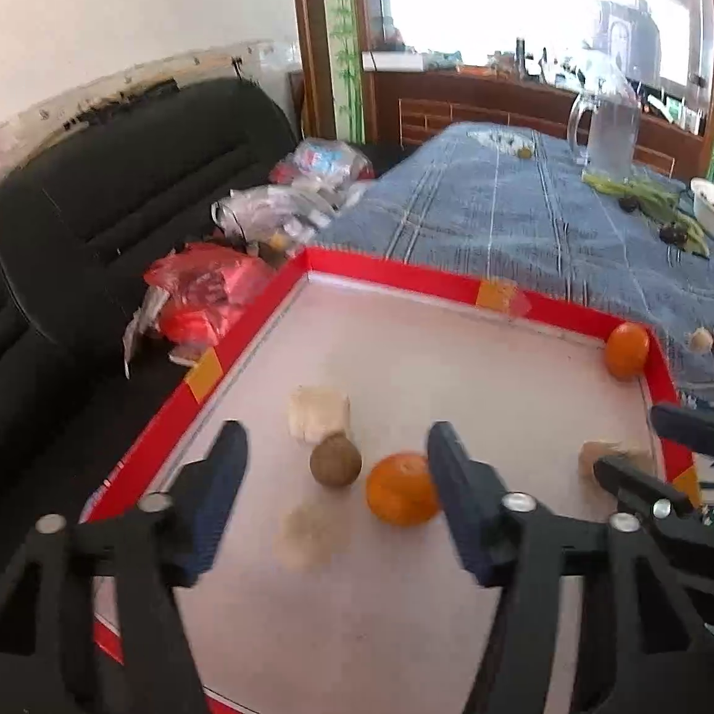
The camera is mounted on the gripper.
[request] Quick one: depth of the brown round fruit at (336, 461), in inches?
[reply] 5.8 in
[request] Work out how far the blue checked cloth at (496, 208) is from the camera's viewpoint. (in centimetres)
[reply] 37.7 cm
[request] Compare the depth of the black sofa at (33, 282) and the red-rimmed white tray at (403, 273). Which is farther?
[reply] The black sofa
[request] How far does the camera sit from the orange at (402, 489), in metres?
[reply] 0.129 m
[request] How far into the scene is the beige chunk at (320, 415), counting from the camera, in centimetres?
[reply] 16.2 cm
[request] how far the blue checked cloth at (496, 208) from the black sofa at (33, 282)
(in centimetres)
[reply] 79.7 cm
